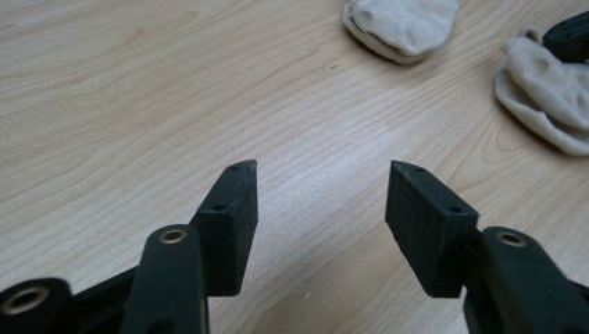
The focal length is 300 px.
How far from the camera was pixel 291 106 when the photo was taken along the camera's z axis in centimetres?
18.6

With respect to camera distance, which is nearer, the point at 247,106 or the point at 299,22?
the point at 247,106

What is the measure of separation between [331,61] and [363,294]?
151mm

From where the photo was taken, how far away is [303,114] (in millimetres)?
183

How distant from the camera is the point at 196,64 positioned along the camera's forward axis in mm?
206

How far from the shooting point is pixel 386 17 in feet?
0.641

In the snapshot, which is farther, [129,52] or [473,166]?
[129,52]

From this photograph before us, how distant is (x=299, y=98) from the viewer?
0.190 metres

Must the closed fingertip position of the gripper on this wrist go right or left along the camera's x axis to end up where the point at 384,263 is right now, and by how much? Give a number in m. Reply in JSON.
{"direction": "right", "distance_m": 0.031}

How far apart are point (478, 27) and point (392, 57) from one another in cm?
9.3

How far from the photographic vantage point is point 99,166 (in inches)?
6.32

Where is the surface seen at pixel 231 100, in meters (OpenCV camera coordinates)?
(-0.039, -0.041, 0.188)

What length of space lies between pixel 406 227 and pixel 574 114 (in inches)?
6.10

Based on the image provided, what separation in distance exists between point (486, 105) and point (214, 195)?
0.613 feet

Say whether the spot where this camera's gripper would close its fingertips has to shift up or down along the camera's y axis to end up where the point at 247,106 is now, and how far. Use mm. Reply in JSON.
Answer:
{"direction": "up", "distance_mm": 45}

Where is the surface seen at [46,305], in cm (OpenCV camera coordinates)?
(-4.3, 2.4, 5.1)

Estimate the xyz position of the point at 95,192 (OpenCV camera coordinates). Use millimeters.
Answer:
(-101, 13, 152)

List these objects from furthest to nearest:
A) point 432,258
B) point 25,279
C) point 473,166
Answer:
1. point 473,166
2. point 25,279
3. point 432,258

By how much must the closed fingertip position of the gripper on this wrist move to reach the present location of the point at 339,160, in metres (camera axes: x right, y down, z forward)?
(0.015, -0.011, 0.052)

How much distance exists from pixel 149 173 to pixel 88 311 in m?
0.108

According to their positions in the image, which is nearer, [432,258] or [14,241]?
[432,258]

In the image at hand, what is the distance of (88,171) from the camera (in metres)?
0.159

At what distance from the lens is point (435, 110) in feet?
0.612

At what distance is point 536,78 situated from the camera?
0.178 metres

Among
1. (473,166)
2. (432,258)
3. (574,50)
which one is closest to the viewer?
(432,258)

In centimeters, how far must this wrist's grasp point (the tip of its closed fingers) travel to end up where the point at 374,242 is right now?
4.8

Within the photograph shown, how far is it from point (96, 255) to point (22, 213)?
4.7 cm
